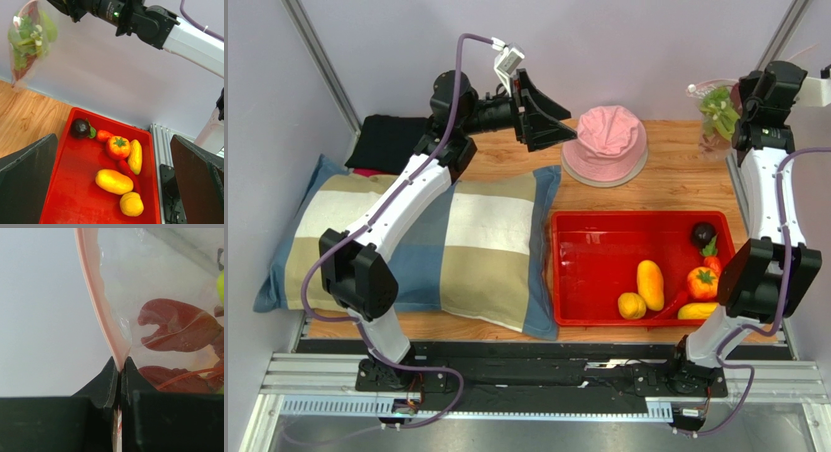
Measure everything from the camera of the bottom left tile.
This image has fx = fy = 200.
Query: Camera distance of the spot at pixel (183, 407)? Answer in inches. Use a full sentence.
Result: The estimated depth of the spot at pixel (183, 407) from the camera is 1.3 in.
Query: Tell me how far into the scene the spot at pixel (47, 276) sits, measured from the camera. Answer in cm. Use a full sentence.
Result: In this image, the depth of the spot at pixel (47, 276) is roughly 36.9 cm.
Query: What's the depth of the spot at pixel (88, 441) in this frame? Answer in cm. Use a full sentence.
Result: The estimated depth of the spot at pixel (88, 441) from the camera is 4.1 cm.
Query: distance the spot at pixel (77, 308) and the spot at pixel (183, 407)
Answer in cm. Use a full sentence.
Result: Taking depth into account, the spot at pixel (77, 308) and the spot at pixel (183, 407) are 37.3 cm apart.
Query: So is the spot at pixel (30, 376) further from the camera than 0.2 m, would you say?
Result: yes
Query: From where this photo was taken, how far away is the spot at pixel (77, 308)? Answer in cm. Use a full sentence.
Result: The spot at pixel (77, 308) has a depth from the camera of 39.0 cm.
